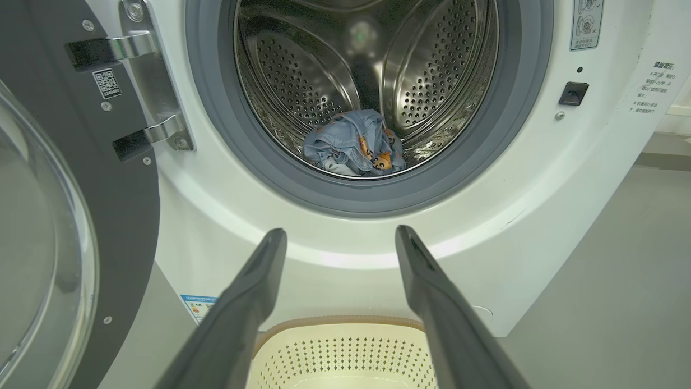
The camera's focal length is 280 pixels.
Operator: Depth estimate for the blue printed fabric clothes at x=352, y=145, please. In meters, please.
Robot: 0.387 meters from the camera.
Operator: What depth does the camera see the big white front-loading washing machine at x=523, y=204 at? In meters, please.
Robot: Close to 0.306 meters.
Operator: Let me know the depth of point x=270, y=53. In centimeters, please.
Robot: Maybe 54.6 centimeters.
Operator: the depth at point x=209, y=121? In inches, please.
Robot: The camera is 10.6 inches from point x=209, y=121.
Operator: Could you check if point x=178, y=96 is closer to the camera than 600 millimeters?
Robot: yes
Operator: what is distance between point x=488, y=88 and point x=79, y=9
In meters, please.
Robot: Somewhere around 0.343 meters.
